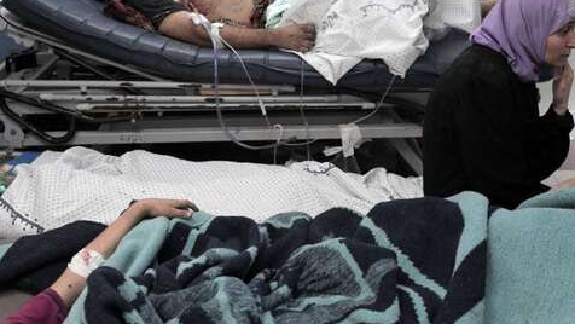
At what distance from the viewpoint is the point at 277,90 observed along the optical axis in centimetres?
282

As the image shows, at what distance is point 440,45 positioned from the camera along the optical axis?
9.69 ft

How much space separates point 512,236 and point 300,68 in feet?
4.92

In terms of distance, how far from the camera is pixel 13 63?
10.2ft

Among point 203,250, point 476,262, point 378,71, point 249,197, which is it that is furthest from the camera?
point 378,71

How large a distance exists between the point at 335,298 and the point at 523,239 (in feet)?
1.28

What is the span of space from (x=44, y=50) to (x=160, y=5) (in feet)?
2.30

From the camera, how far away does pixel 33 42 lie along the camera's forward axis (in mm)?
2946

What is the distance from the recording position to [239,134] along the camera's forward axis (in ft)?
9.33

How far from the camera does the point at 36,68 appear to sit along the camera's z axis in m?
3.12

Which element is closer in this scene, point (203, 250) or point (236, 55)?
point (203, 250)

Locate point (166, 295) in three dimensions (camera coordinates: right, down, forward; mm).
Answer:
(-238, 261, 1350)

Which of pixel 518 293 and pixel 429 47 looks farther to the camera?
pixel 429 47

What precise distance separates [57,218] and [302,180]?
2.65 ft

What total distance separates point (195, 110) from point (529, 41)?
56.7 inches

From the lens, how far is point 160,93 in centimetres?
284

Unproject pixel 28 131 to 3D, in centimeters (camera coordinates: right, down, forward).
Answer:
(-109, -13, 286)

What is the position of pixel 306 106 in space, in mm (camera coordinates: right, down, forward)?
(76, -227, 2851)

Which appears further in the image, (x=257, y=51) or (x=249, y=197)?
(x=257, y=51)

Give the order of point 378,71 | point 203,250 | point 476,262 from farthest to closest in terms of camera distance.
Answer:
point 378,71 → point 203,250 → point 476,262

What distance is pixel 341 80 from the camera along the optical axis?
2769 millimetres

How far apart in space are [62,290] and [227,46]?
5.15ft

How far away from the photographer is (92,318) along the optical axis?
45.9 inches
